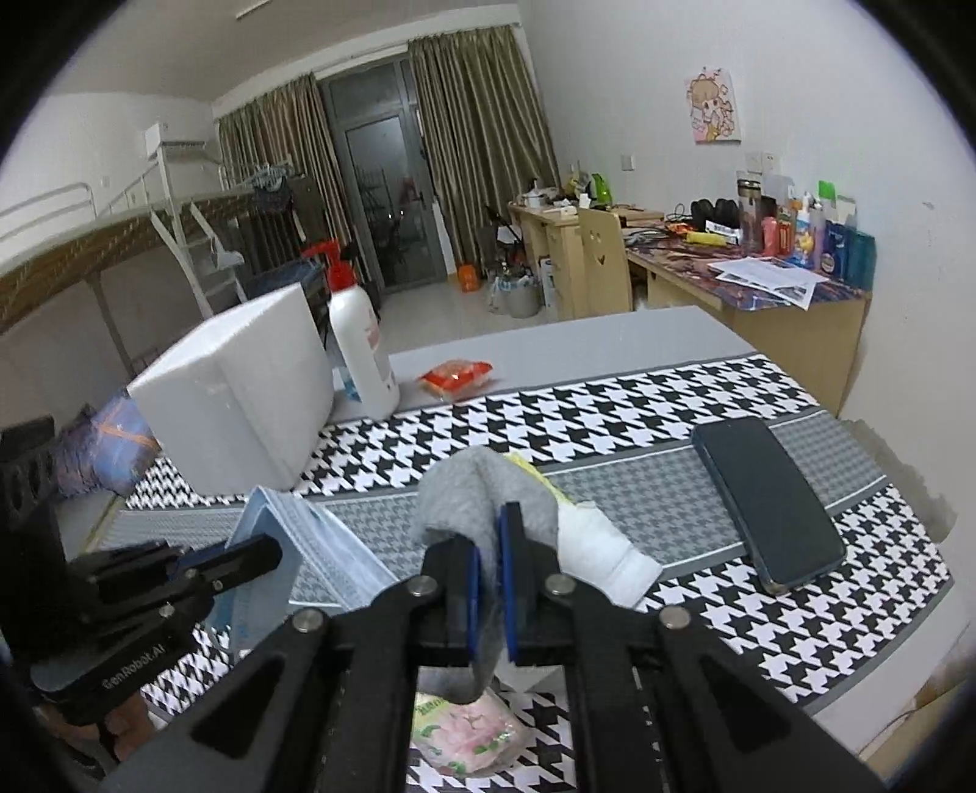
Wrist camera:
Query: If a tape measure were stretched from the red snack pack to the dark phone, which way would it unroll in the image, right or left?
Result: right
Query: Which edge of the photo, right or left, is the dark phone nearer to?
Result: right
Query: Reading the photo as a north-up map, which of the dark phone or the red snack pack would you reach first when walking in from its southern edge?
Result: the dark phone
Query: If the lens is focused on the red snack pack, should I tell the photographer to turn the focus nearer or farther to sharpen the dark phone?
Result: nearer
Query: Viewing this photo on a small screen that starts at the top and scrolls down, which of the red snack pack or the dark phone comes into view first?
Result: the red snack pack
